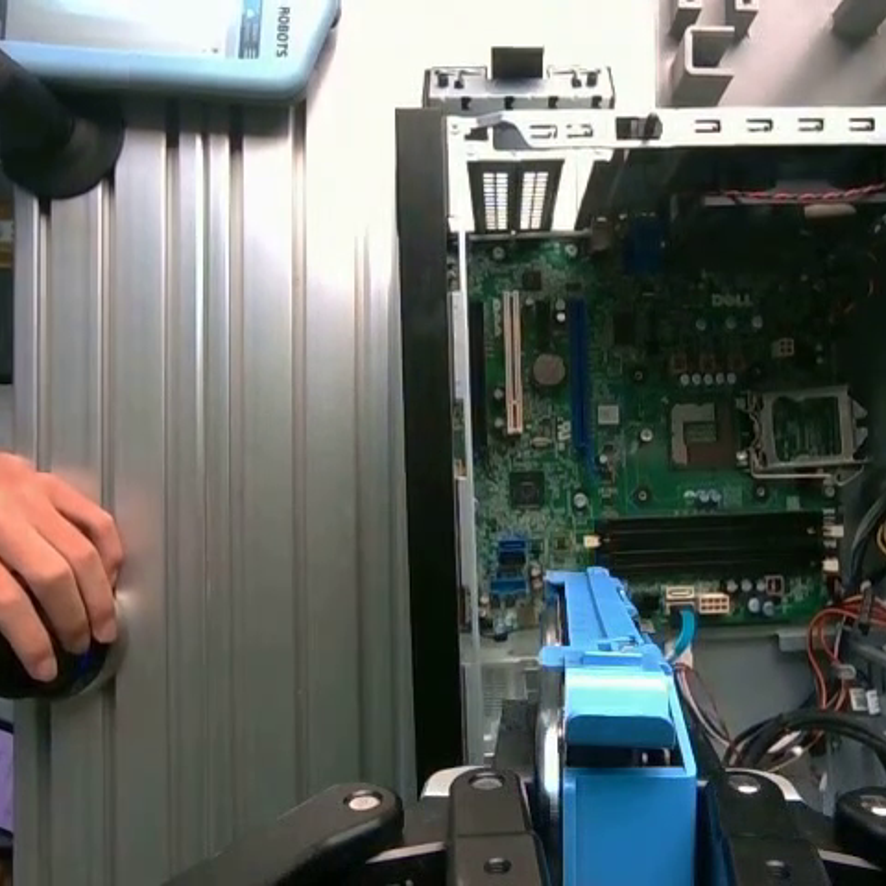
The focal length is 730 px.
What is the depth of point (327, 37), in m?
0.47
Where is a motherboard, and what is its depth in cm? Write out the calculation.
Location: (667, 434)
Edge pixels: (659, 271), (674, 607)
Apparent size = √((674 − 659)² + (607 − 271)²) = 336 px
Physical size ≈ 20.7 cm
Depth = focal length × physical size / apparent size = 730 × 20.7 / 336 = 45.0 cm
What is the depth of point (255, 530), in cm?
45.7
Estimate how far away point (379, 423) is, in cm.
46.1
